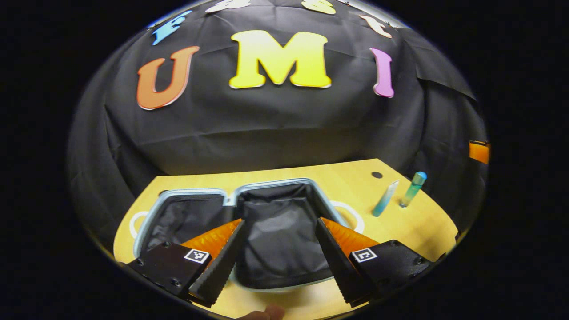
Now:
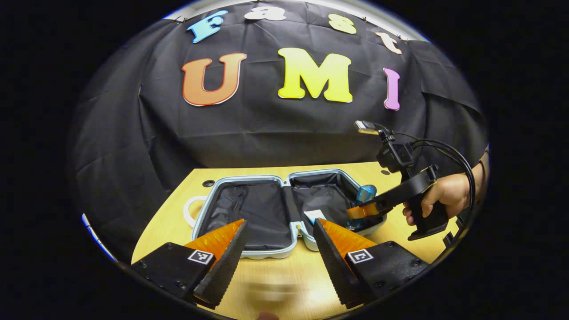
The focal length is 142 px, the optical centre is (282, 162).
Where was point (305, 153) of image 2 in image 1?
[271, 154]
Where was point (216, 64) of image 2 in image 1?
[167, 62]
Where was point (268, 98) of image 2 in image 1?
[219, 91]
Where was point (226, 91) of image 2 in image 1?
[175, 89]
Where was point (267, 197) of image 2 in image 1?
[211, 215]
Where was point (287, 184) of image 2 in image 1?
[230, 202]
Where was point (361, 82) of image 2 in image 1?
[342, 64]
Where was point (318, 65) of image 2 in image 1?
[282, 45]
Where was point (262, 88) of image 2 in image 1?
[213, 80]
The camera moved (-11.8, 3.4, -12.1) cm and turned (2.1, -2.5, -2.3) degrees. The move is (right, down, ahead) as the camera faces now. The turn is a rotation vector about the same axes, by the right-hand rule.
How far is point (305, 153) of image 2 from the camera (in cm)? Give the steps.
Match in image 1: (271, 154)
Lens distortion: small
With the camera's turn undone = (271, 154) rotated by (-2.1, 2.5, 2.3) degrees = (277, 159)
Shift in x = 277 − 305 = -28 px
Pixels from centre = 277 − 282 = -5 px
Depth = (focal length × move right − pixels from centre × move ahead) / shift = (142 × (-11.8) − (-5) × (-12.1)) / (-28) = (-1675.6 − 60.5) / (-28) = -1736.1 / (-28) = 62.0 cm
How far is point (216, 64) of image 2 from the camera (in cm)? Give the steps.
Match in image 1: (167, 62)
Lens distortion: too large to triangulate
Depth ≈ 42.7 cm
